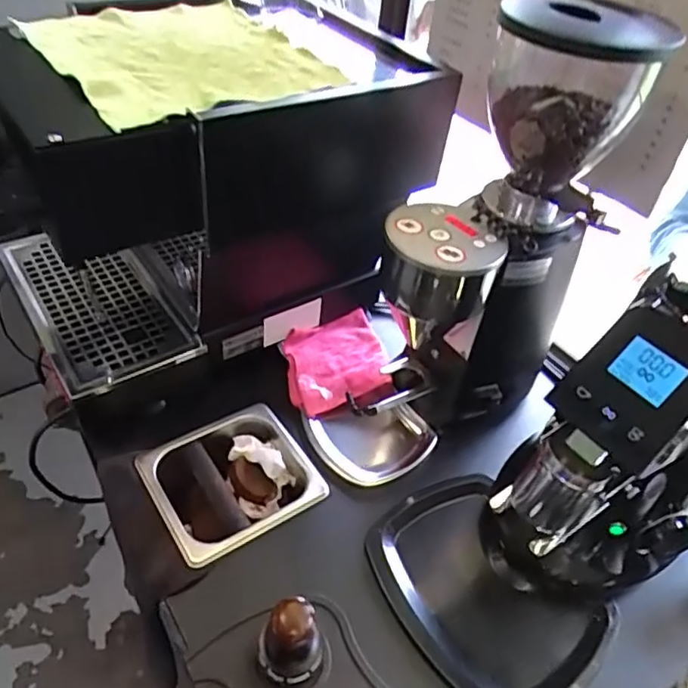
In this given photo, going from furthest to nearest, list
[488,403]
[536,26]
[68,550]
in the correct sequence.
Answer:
[68,550], [488,403], [536,26]

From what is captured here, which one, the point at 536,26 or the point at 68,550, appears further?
the point at 68,550

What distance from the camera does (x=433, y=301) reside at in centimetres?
61.5

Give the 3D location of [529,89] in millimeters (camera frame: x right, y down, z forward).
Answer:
(185, -253, 589)

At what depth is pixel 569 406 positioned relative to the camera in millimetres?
497

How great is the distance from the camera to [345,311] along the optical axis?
2.926ft

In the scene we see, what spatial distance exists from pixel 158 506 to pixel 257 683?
209mm

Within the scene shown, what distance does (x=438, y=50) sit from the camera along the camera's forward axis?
3.134 feet

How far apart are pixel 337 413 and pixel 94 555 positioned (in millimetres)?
1102

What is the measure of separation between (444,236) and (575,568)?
376 mm

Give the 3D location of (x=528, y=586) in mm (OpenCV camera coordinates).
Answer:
(199, 261, 636)

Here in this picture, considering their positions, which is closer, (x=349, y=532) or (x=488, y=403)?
(x=349, y=532)

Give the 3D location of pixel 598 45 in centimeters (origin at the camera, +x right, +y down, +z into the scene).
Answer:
(20.8, -24.4, 48.3)

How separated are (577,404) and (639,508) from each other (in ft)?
0.569

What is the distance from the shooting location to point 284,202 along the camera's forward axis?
709 millimetres

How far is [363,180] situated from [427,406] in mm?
291

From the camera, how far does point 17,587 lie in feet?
4.824

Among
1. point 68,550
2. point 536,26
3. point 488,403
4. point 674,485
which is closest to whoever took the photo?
point 536,26

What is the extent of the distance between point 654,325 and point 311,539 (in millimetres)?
409

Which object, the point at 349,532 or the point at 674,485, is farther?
the point at 349,532

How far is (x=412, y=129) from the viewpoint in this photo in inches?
27.10

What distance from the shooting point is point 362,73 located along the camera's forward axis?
37.90 inches

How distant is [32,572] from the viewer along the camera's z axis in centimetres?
149.7
